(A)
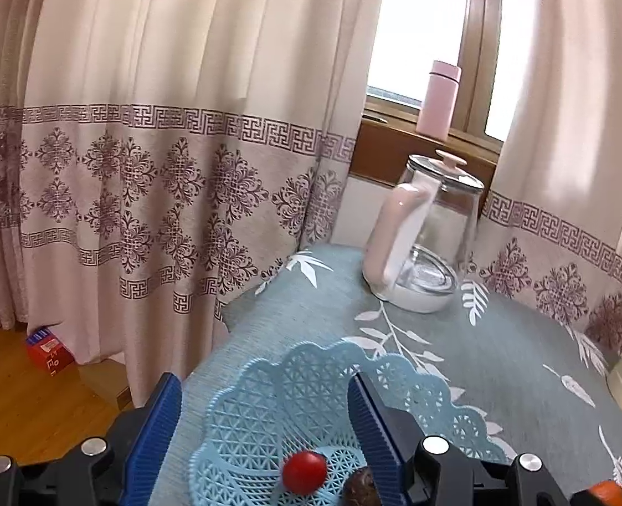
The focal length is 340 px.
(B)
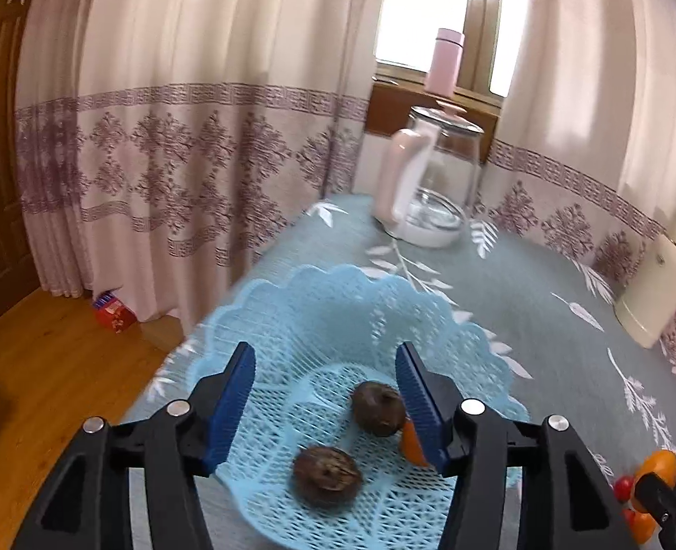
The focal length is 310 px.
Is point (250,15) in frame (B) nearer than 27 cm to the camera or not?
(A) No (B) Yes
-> (A) No
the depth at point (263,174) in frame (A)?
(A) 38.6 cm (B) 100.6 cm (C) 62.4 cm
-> (C) 62.4 cm
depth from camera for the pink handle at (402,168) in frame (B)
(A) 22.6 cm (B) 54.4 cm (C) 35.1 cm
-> (C) 35.1 cm
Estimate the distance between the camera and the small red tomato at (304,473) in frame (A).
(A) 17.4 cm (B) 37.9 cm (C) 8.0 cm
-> (A) 17.4 cm
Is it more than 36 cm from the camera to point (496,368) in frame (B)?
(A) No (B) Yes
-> (A) No
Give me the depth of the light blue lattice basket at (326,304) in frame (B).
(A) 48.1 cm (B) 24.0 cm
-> (B) 24.0 cm
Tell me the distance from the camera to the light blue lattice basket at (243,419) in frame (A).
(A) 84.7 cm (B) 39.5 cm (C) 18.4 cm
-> (C) 18.4 cm
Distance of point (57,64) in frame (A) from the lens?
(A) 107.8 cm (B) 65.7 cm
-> (B) 65.7 cm
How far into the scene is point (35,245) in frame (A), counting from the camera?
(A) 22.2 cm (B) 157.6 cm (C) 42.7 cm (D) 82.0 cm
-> (D) 82.0 cm
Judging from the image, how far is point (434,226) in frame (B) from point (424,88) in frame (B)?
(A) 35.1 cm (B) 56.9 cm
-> (A) 35.1 cm
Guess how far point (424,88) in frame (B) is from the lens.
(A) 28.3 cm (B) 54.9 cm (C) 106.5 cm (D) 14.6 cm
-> (B) 54.9 cm
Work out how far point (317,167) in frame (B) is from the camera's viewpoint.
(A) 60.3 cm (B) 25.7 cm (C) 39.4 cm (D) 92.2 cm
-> (A) 60.3 cm
